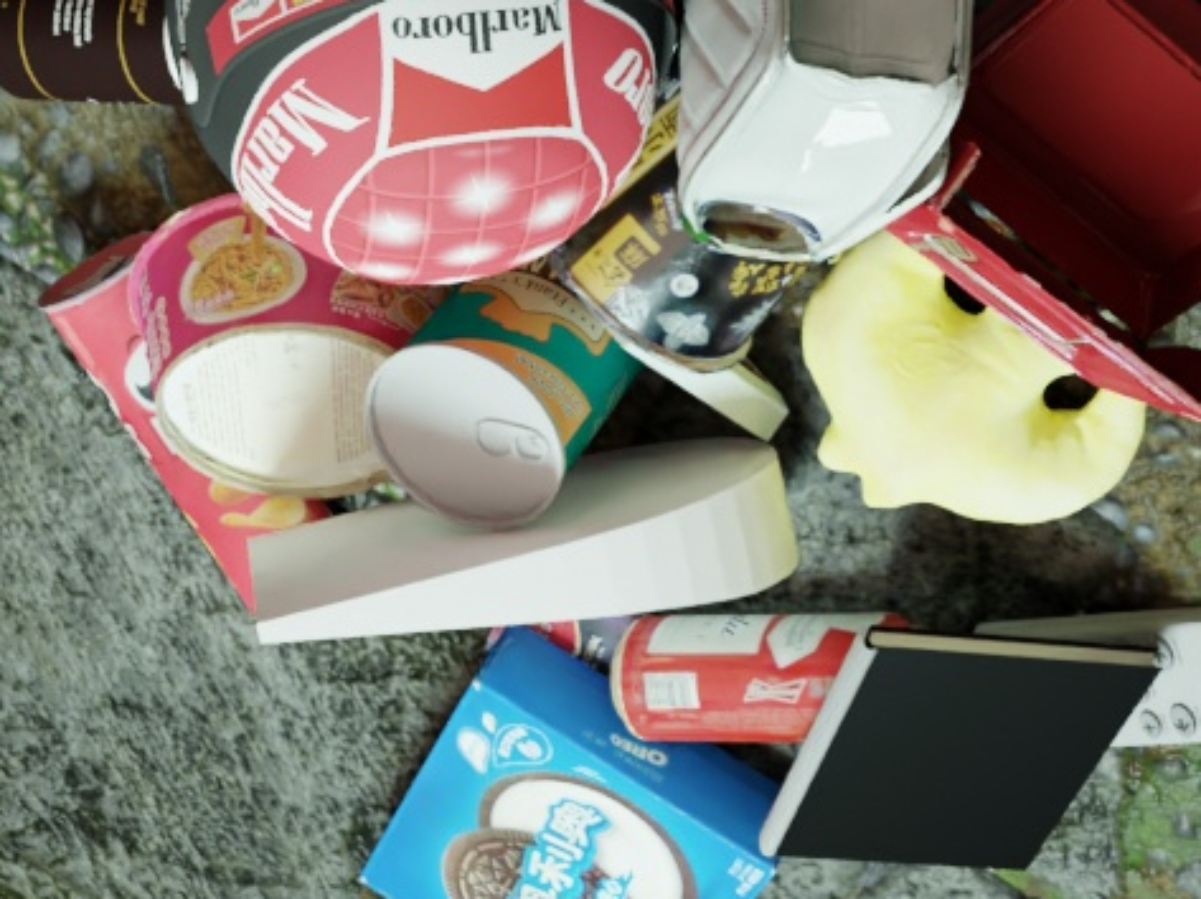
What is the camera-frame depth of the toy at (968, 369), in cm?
108.2
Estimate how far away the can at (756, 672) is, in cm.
122.1
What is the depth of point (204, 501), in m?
1.244
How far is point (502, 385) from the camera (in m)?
1.065
